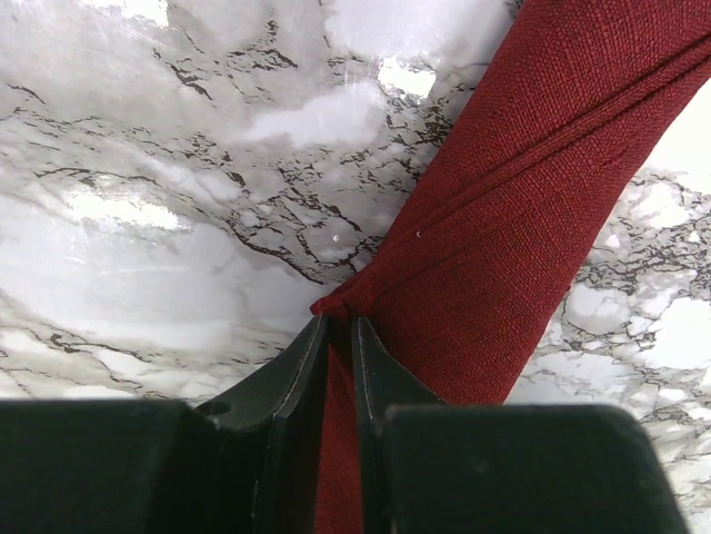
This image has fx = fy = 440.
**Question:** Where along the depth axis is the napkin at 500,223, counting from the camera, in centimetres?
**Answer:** 14.1

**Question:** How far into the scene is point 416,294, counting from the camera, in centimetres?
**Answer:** 15.0

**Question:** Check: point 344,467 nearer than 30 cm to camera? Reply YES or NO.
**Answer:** YES.

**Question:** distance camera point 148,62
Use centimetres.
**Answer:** 11.1

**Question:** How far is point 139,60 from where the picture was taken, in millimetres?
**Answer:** 110

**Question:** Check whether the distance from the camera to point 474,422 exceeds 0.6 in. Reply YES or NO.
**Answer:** YES.

